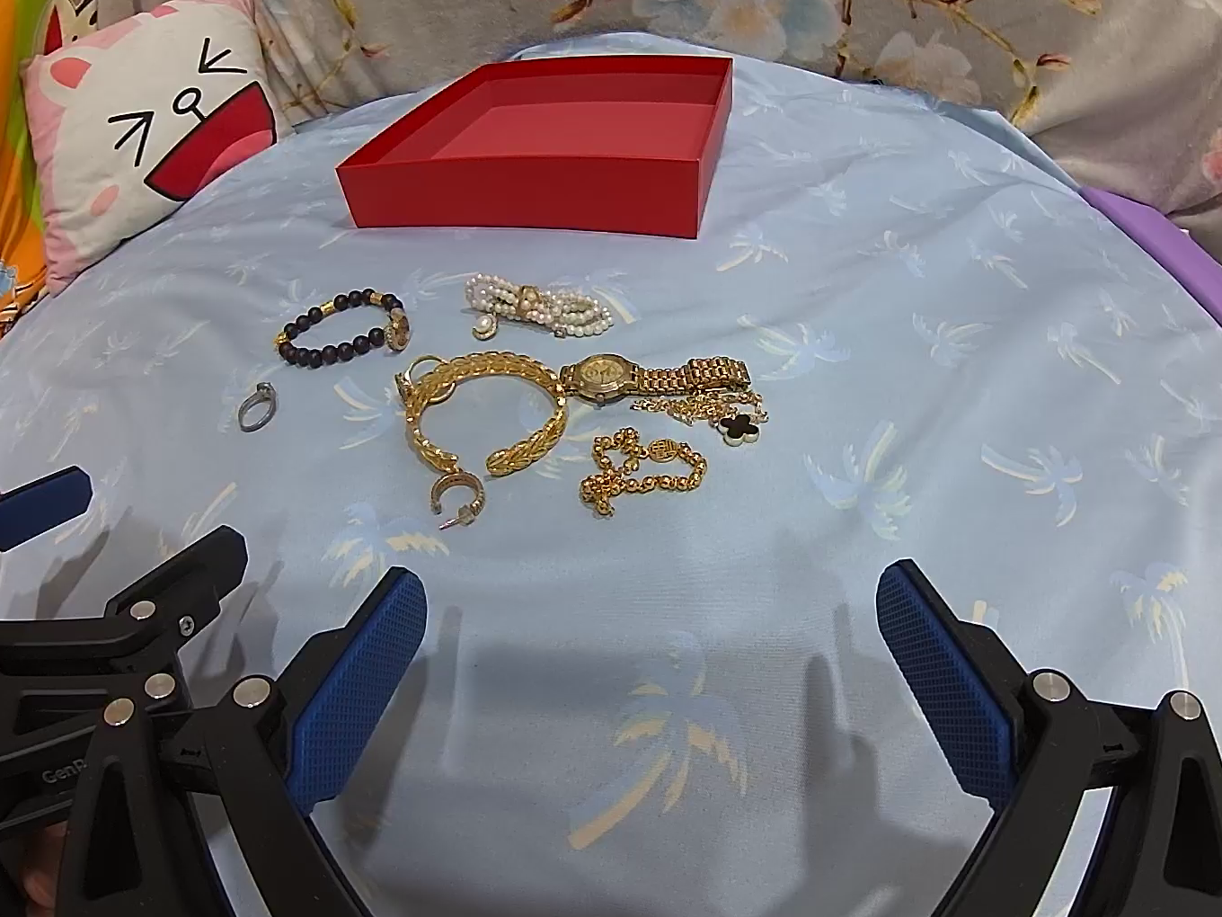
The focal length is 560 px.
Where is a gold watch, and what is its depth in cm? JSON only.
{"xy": [603, 378], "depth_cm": 20.5}
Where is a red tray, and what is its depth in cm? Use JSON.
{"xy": [597, 115], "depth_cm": 43.8}
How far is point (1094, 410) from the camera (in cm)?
20.5
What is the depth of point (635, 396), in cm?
20.8
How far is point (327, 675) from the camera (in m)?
0.070
